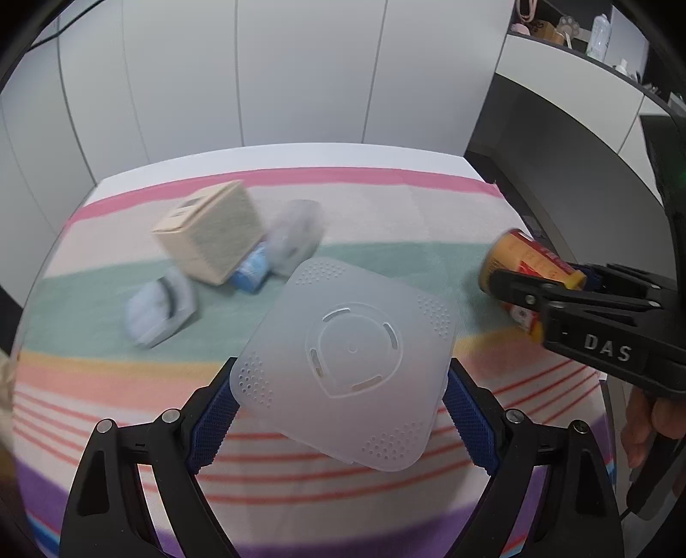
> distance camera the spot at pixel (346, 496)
0.105 m.
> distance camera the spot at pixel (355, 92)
0.725 m.
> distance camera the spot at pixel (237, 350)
0.143 m.
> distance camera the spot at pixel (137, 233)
0.184 m.
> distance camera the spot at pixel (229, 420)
0.090 m.
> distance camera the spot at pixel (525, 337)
0.167 m.
